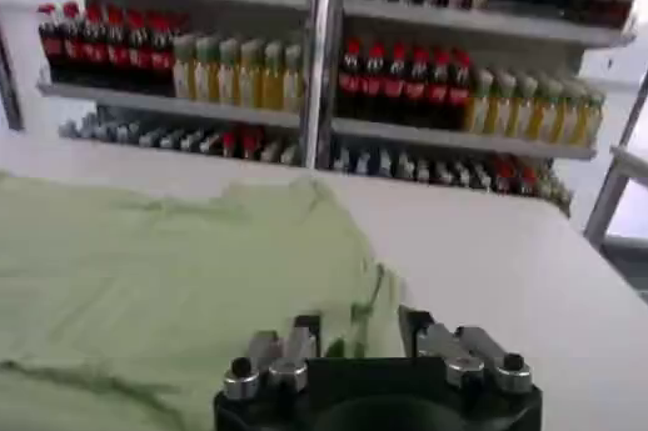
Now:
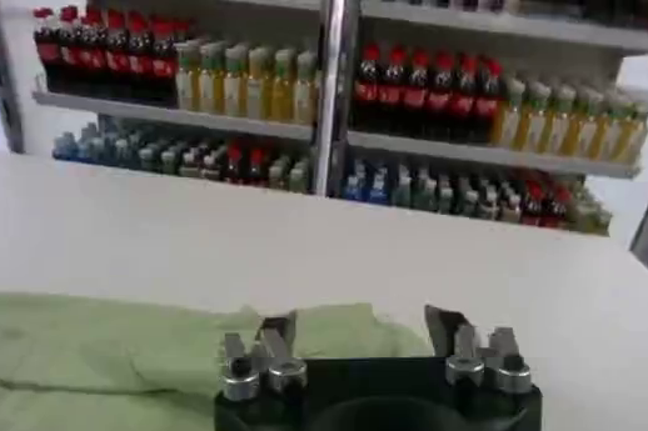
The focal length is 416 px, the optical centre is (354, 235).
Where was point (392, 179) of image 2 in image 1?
[374, 163]
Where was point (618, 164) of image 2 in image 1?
[577, 147]
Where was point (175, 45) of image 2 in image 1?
[172, 39]
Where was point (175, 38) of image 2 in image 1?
[171, 32]
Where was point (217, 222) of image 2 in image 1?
[223, 187]
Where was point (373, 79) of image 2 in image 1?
[355, 71]
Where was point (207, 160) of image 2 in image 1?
[202, 146]
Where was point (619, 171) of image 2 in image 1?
[579, 154]
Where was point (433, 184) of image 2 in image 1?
[411, 167]
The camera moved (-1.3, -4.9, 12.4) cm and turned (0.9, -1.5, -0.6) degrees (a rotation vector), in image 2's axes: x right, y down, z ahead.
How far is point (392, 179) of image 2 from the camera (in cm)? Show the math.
Same point in image 1: (374, 163)
Lens distortion: small
Without the rotation = (374, 163) rotated by (-0.9, 1.5, 0.6) degrees = (386, 170)
Disparity in y = 170 - 179 = -9 px, too small to triangulate
Depth ~ 142.9 cm
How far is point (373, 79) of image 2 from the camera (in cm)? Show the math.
Same point in image 1: (355, 71)
Lens distortion: small
Without the rotation = (355, 71) rotated by (-0.9, 1.5, 0.6) degrees = (368, 79)
Disparity in x = 368 - 373 = -5 px, too small to triangulate
Depth ~ 121.4 cm
